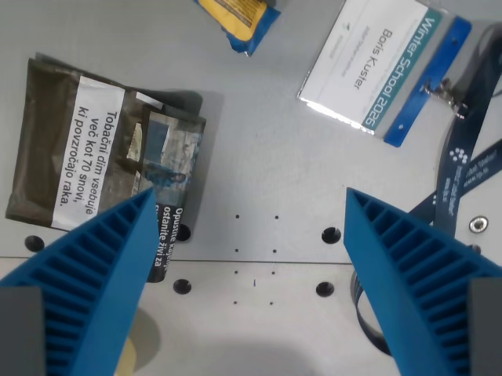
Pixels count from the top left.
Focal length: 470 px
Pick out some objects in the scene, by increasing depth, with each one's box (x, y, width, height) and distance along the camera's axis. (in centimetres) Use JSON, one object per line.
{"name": "yellow blue snack wrapper", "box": [195, 0, 85, 56], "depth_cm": 33.7}
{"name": "brown tobacco pouch", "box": [5, 60, 148, 170], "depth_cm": 40.0}
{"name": "dark blue lanyard", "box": [351, 38, 151, 317], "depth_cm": 41.3}

